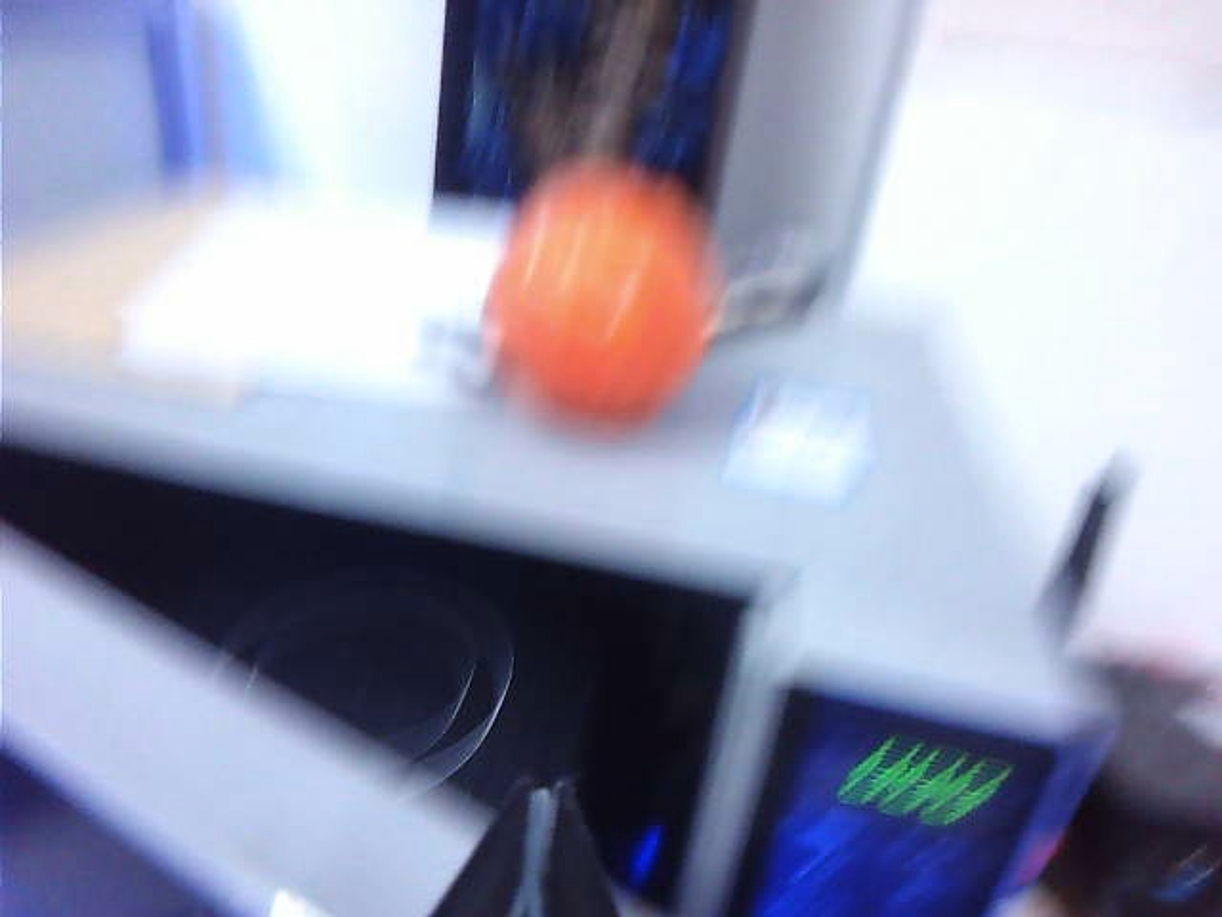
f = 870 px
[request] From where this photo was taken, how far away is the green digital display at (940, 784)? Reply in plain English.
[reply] Measured from the camera, the green digital display at (940, 784) is 8.9 inches away.
